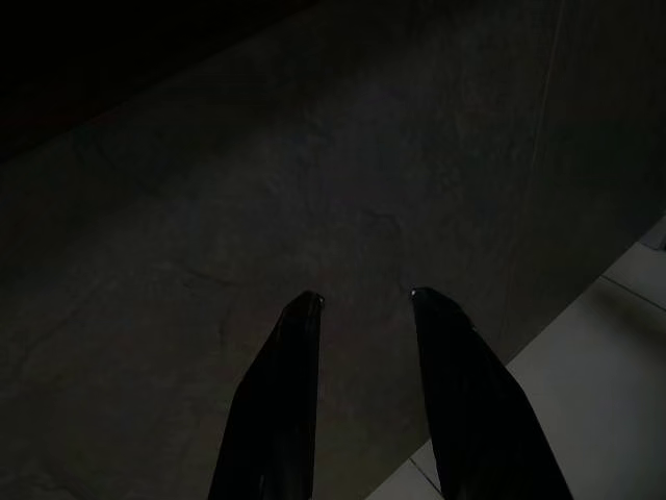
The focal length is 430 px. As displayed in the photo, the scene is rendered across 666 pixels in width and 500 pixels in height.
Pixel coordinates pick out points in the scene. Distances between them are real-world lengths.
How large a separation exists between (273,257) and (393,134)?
0.338 ft

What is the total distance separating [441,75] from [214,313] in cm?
19.4

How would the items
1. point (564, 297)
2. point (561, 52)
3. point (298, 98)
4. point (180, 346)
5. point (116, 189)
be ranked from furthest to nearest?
point (564, 297) → point (561, 52) → point (180, 346) → point (298, 98) → point (116, 189)

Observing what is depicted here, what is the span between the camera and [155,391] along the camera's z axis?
251 millimetres

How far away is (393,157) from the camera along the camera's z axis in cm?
26.4

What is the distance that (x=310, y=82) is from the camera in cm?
20.1

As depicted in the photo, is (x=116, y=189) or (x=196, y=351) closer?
(x=116, y=189)

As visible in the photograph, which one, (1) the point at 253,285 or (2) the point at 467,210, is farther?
(2) the point at 467,210

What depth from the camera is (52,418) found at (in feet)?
0.715

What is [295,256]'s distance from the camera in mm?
260

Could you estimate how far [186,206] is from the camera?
198 millimetres

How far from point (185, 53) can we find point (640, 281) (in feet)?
3.374

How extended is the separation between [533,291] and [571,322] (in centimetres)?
34.4

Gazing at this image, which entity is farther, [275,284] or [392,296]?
[392,296]

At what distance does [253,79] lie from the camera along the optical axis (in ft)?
0.602

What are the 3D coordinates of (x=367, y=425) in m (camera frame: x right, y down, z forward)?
(0.041, 0.209, 0.497)

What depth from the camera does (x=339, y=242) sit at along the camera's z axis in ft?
0.914

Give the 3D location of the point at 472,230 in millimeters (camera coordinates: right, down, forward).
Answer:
(127, -17, 385)

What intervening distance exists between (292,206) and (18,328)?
0.139 meters

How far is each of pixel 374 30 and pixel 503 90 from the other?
5.27 inches

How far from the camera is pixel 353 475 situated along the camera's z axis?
57.6 cm

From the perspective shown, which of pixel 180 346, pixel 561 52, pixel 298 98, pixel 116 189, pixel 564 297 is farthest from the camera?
pixel 564 297

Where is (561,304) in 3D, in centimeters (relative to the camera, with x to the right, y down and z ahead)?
(43.3, 10.6, 79.4)
